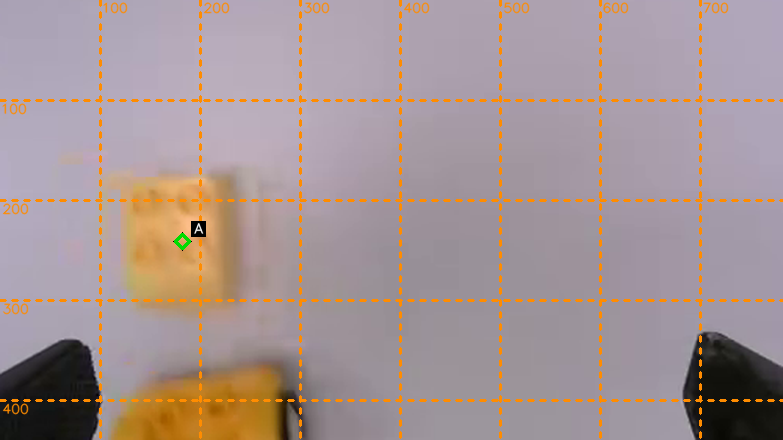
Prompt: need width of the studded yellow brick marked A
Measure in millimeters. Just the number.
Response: 36

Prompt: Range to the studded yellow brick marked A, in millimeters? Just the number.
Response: 183

